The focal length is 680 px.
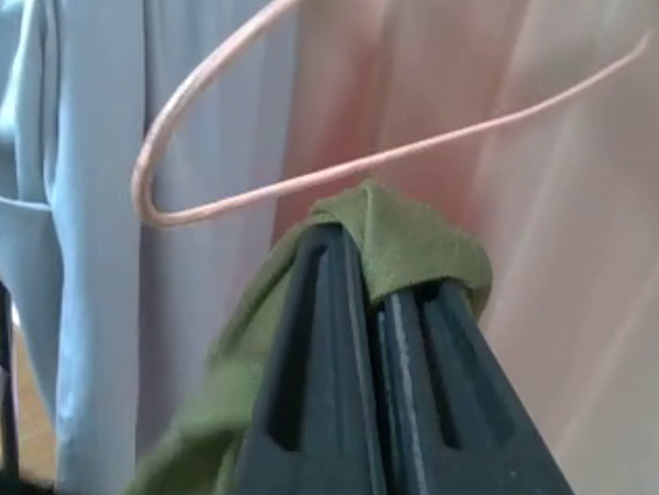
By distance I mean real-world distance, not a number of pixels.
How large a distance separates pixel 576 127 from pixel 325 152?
0.26 m

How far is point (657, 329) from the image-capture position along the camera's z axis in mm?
535

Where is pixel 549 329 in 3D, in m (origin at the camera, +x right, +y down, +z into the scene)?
(0.193, 0.072, 0.588)

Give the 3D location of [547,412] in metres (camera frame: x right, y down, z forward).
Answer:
(0.202, 0.153, 0.617)

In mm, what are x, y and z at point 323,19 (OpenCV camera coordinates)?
(-5, -211, 629)

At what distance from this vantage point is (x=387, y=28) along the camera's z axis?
57.9 centimetres

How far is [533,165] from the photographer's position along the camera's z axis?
21.57 inches

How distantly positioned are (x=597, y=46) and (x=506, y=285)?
0.706 ft

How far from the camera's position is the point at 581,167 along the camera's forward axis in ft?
1.72

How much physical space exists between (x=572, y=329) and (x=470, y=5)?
0.921ft

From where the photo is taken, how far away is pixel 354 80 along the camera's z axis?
620mm

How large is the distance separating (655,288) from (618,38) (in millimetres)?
191

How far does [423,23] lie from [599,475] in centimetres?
43.1

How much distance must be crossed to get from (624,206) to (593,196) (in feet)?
0.08

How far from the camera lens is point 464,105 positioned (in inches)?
22.16

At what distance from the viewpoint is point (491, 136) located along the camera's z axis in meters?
0.56

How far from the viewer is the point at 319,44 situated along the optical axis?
0.64m

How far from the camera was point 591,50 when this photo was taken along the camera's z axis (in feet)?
1.61
